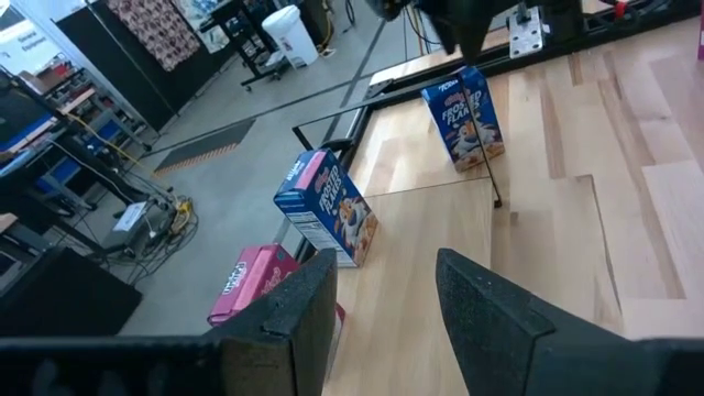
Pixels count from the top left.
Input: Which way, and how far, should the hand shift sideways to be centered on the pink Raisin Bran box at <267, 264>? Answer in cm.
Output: left 8.2 cm
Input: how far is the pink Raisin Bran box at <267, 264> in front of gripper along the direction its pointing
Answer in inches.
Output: around 6.2 in
